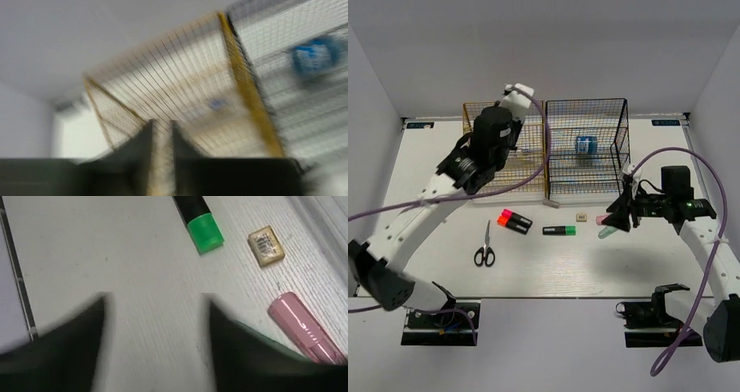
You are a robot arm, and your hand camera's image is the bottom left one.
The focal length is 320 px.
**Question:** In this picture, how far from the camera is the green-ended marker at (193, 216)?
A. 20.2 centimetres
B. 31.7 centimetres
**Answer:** B

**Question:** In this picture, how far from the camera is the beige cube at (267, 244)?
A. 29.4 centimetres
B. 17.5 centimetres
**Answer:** A

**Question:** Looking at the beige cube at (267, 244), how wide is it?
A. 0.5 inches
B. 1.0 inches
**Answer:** B

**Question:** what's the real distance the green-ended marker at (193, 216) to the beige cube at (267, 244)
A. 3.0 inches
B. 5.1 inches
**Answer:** A

